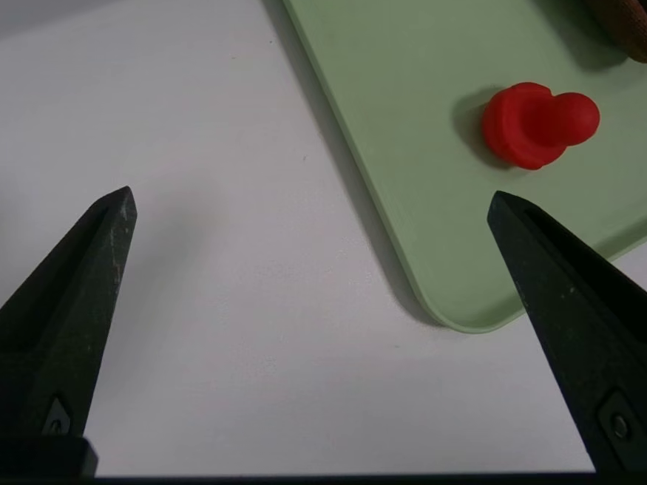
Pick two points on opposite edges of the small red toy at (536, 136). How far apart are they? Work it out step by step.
Physical size ≈ 4.3 cm
Edges: (528, 169), (548, 88)
Apparent size = √((548 - 528)² + (169 - 88)²) = 83 px
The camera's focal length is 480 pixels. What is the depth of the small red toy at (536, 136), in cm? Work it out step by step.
Distance from the camera = focal length · physical size / apparent size = 480 · 4.3 / 83 = 24.9 cm
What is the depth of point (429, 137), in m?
0.255
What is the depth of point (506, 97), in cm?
24.2
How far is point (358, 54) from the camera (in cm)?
25.2
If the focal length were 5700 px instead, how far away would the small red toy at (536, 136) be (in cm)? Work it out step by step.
Distance from the camera = focal length · physical size / apparent size = 5700 · 4.3 / 83 = 295.3 cm
